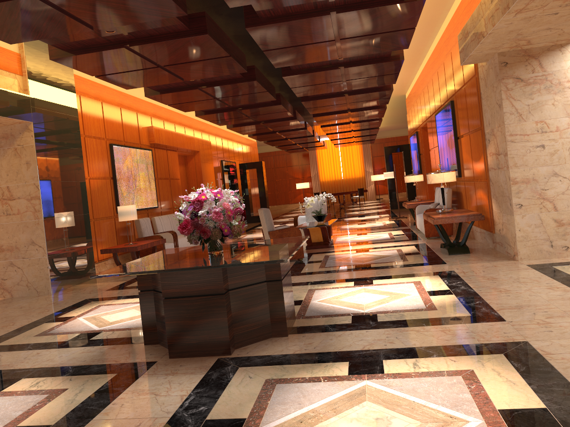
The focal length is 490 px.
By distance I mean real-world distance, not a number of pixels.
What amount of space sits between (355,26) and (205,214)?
359 centimetres

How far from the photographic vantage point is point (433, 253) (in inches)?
306

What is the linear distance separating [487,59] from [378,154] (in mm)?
24251

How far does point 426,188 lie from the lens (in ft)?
47.8

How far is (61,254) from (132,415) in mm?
5867

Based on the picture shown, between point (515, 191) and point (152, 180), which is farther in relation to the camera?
point (152, 180)

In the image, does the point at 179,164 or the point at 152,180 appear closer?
the point at 152,180

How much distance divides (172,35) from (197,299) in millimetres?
3703

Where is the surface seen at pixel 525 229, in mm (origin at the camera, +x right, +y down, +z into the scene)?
(3123, 463, 6413)

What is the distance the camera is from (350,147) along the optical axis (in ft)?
102

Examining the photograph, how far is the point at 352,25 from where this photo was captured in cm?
641

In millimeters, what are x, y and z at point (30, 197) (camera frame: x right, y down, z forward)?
(-4036, 52, 7816)

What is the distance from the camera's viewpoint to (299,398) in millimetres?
2969

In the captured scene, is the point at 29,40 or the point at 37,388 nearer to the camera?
the point at 37,388

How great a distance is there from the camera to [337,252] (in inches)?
359

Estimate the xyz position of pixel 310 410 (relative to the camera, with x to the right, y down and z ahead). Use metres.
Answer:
(0.15, 1.23, 2.81)

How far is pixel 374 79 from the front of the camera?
10.0 meters

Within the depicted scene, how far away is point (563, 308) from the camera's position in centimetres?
421

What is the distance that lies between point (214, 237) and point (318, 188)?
27.0m

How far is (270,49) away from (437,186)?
22.4ft

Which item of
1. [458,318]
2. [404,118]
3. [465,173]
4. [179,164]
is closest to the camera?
[458,318]

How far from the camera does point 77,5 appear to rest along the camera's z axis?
4.84 meters

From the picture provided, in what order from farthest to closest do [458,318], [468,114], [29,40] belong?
[468,114], [29,40], [458,318]
